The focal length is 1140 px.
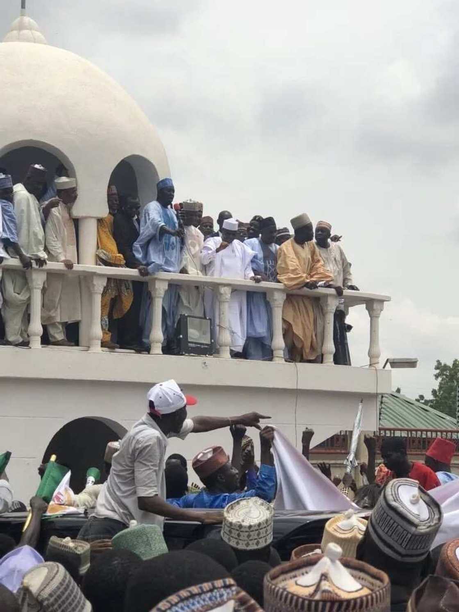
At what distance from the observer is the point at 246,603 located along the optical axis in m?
2.74

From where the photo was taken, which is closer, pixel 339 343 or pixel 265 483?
pixel 265 483

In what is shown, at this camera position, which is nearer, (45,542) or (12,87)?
(45,542)

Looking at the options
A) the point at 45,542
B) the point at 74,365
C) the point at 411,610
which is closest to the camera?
the point at 411,610

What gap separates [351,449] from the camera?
34.6ft

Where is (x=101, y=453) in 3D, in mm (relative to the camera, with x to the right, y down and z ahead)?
(-1536, 1769, 13680)

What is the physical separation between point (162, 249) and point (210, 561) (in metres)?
8.78

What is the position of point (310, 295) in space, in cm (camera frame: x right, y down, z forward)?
(91, -12, 1278)

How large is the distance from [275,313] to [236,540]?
25.3 feet

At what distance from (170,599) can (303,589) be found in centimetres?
40

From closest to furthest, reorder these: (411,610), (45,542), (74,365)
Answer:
(411,610) → (45,542) → (74,365)

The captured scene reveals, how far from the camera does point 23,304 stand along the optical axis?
11.4 meters

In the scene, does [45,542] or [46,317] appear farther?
[46,317]

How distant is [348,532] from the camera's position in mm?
4695

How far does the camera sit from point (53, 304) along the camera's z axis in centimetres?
1171

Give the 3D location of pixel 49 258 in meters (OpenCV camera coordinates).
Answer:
(-1.84, -0.49, 11.72)

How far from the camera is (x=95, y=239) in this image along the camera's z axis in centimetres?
1238

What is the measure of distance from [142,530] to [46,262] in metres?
7.03

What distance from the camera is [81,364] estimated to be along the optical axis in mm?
11344

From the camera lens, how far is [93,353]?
11422mm

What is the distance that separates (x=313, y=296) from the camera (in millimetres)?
12828

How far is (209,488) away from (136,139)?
690cm

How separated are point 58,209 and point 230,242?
1929mm
